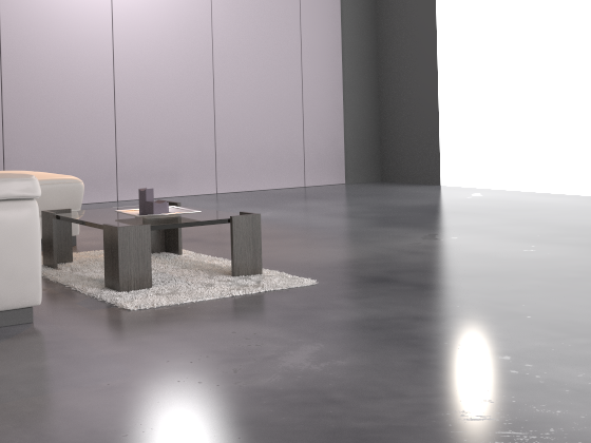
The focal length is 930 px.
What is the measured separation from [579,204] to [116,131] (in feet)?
12.4

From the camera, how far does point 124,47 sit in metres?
7.94

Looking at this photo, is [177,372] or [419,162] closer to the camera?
[177,372]

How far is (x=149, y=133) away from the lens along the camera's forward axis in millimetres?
8160

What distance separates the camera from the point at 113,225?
3.87m

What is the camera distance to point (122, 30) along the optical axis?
26.0 ft

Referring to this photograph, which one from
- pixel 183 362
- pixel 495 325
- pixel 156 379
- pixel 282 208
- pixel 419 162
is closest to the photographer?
pixel 156 379

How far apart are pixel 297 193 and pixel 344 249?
11.5ft

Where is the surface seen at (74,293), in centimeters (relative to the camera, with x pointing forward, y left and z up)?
(388, 92, -30)

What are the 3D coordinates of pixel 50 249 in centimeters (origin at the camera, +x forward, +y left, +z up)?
(446, 118, -14)

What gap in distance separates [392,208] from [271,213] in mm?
910

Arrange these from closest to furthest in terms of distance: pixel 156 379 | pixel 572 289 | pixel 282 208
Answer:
pixel 156 379 → pixel 572 289 → pixel 282 208

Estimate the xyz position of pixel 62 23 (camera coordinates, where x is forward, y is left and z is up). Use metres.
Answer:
(7.60, 1.95, 1.65)

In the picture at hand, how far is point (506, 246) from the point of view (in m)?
5.04

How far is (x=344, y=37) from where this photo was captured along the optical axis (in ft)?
30.7

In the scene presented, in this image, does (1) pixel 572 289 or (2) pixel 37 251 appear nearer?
(2) pixel 37 251

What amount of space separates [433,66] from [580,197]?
2107 millimetres

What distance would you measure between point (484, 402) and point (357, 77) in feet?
24.0

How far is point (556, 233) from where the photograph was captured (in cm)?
550

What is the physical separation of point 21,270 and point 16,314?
166 mm

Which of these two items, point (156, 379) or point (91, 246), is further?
point (91, 246)

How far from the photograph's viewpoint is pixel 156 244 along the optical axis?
4.89 meters

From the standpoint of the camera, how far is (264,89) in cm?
882
